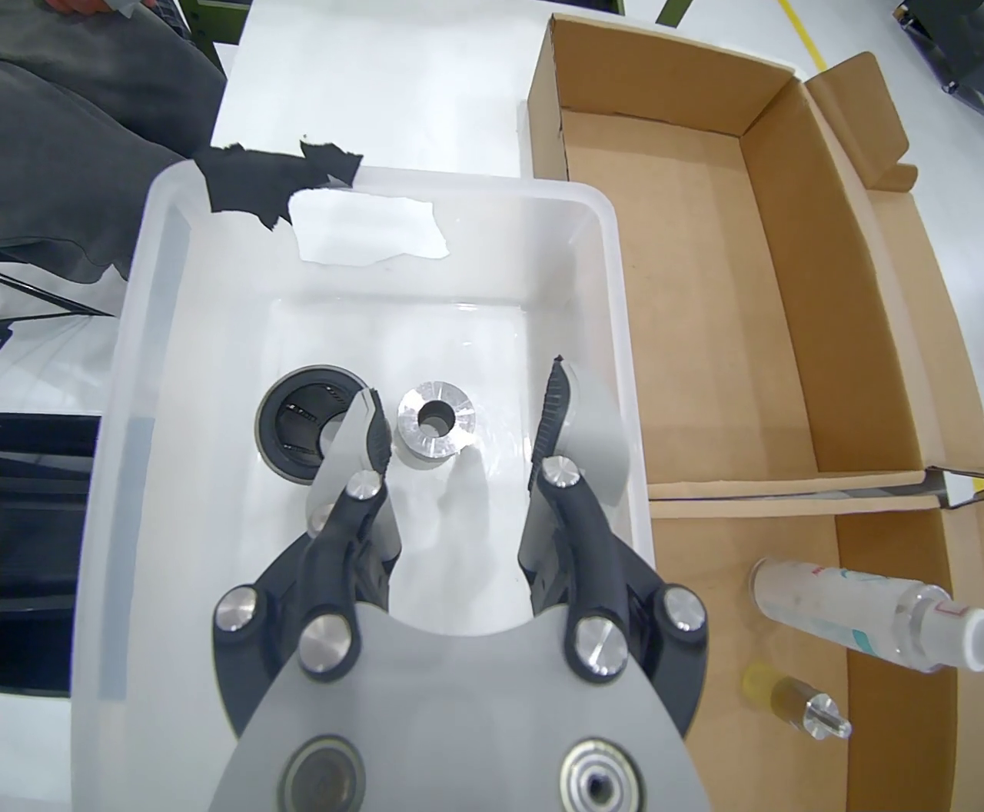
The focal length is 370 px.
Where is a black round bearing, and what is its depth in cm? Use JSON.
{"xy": [303, 424], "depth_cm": 17.9}
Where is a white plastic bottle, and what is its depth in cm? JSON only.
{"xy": [847, 610], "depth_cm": 16.6}
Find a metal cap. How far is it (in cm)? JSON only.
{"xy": [799, 704], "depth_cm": 17.7}
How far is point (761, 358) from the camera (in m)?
0.269
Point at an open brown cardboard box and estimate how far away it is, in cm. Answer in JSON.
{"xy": [693, 306], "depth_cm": 27.2}
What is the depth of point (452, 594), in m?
0.210
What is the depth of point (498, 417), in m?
0.237
